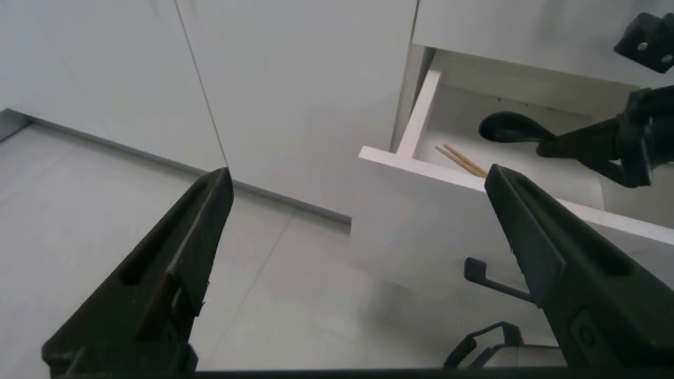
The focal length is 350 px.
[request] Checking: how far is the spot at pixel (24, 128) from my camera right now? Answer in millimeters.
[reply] ~1157 mm
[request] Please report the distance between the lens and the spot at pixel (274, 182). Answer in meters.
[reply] ~0.840 m
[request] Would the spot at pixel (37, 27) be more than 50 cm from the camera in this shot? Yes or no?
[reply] yes
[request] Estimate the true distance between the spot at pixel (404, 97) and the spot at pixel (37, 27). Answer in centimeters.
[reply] ~80.4 cm
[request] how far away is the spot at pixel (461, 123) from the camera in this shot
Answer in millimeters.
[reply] ~641 mm
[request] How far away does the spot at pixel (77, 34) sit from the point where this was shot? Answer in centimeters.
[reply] ~71.5 cm
